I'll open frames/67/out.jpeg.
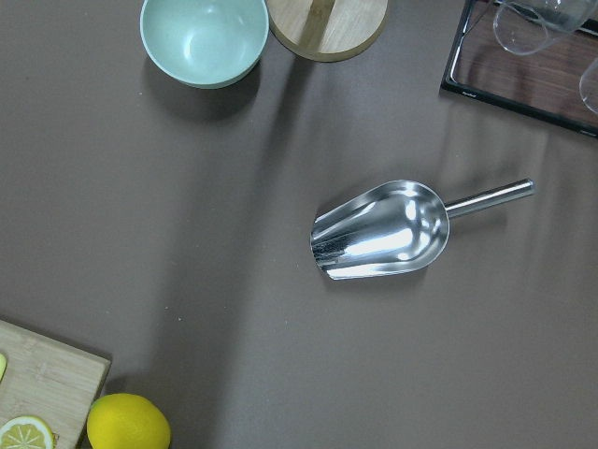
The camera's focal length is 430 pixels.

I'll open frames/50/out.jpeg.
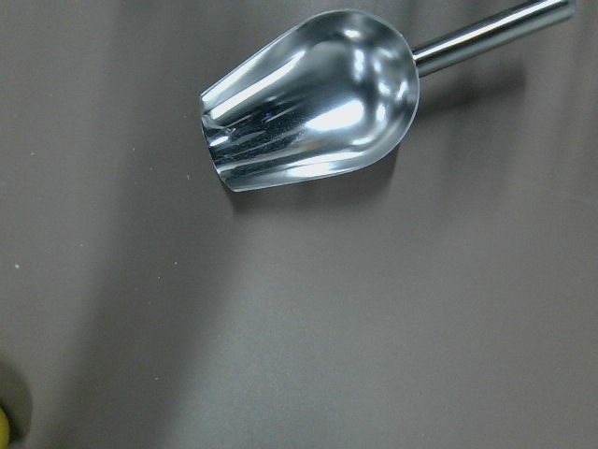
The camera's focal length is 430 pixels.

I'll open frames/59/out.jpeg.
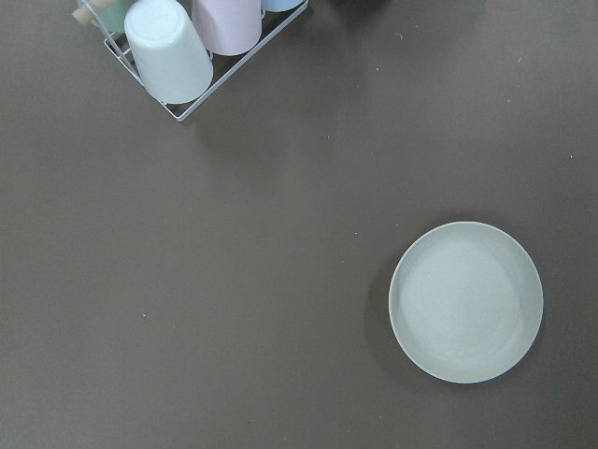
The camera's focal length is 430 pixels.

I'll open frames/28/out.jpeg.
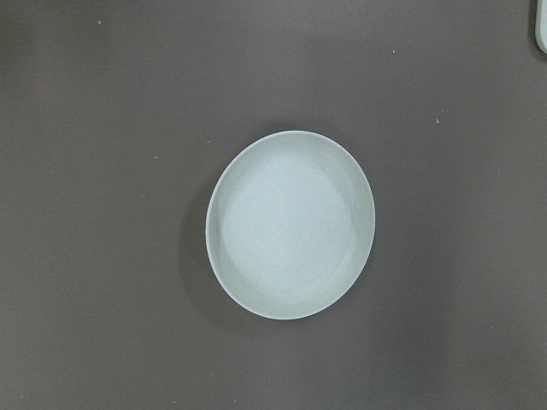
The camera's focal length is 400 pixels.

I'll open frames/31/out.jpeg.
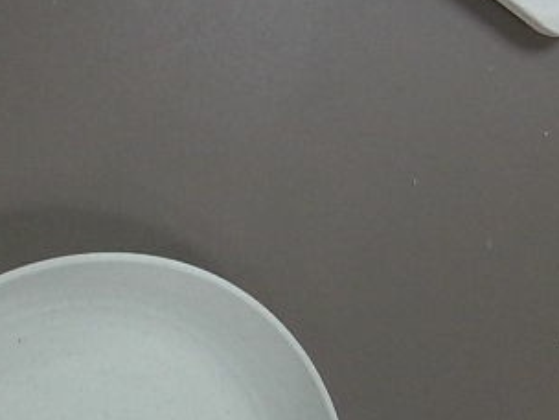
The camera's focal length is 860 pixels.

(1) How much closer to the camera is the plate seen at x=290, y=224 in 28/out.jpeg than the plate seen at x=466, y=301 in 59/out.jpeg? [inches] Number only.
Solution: 4.6
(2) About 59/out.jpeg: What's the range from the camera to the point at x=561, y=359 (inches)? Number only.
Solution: 22.4
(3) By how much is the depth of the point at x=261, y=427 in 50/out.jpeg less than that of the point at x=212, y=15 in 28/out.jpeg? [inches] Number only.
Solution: 2.9
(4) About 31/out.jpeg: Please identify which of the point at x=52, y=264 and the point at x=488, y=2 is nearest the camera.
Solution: point at x=52, y=264
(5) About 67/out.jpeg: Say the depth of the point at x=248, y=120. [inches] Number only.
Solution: 19.7
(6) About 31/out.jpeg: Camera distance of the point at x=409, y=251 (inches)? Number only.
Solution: 16.3
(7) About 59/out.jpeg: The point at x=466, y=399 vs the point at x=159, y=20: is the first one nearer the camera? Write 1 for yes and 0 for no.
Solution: 0
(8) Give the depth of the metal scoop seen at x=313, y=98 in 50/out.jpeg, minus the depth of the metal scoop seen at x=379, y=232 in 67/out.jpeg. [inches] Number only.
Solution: -7.4
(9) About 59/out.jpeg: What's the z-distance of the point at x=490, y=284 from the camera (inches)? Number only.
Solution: 22.2
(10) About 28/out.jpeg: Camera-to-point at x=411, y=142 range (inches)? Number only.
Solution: 19.9
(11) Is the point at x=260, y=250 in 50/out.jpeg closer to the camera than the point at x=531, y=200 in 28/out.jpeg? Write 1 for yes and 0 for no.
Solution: 1
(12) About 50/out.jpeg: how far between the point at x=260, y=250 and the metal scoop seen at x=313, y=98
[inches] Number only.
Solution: 4.4
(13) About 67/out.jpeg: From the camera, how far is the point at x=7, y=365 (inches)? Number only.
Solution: 17.8
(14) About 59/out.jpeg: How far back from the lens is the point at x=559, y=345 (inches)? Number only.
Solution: 22.4
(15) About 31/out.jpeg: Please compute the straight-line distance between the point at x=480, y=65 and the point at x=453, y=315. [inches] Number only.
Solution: 4.9
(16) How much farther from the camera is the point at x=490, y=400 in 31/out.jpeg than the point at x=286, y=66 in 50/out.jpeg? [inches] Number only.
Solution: 6.8
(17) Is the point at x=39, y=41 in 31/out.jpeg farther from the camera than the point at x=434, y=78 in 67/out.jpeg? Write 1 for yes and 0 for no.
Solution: 0
